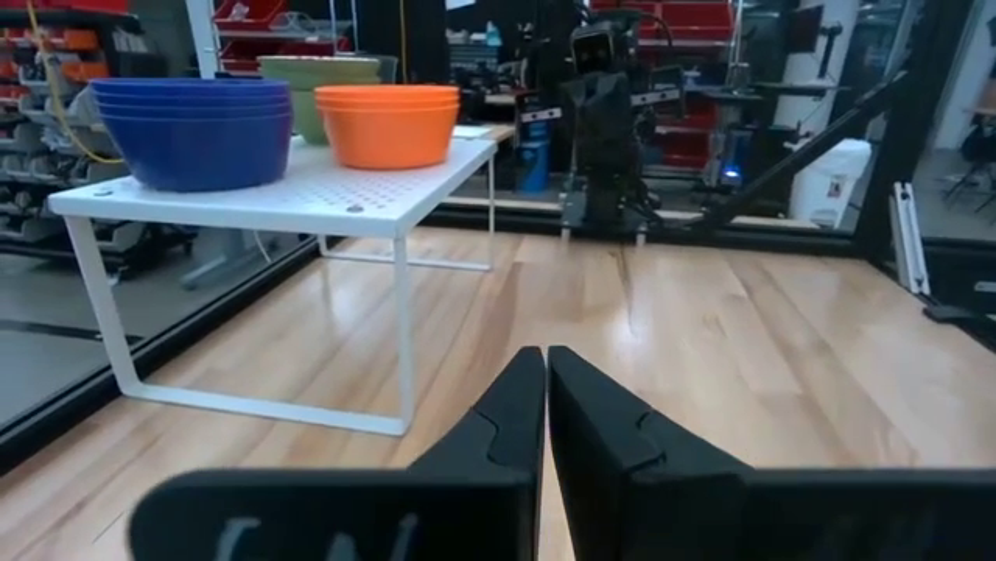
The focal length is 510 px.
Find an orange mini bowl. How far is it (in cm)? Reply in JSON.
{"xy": [385, 139], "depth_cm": 39.0}
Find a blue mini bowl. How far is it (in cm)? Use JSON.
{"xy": [234, 111], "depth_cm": 30.8}
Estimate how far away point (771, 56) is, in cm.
352.5
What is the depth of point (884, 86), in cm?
62.1
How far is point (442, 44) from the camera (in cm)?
406.0
